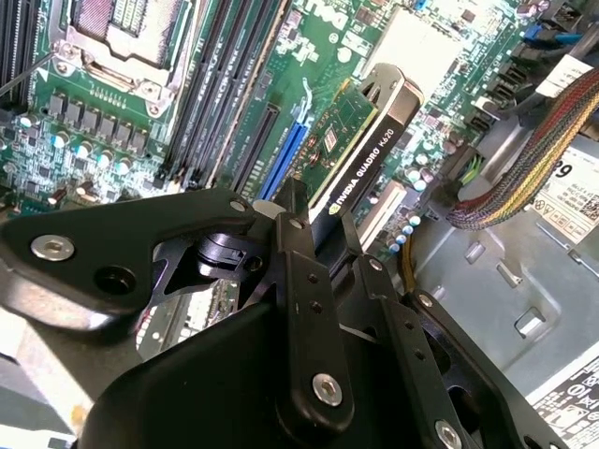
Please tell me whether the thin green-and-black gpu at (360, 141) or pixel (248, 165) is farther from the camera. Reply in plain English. Pixel (248, 165), it's more distant.
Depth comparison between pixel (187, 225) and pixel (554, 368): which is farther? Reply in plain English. Pixel (554, 368) lies farther out.
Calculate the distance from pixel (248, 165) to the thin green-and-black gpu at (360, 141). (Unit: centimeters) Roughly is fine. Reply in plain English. Roughly 14 centimetres in a straight line.
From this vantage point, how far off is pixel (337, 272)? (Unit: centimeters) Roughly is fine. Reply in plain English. About 13 centimetres.
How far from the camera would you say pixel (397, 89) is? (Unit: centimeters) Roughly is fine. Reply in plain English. I'd estimate 12 centimetres.
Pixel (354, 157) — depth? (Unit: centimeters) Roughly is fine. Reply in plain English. I'd say 13 centimetres.
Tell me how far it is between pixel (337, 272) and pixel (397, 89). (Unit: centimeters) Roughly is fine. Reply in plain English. Around 6 centimetres, point to point.
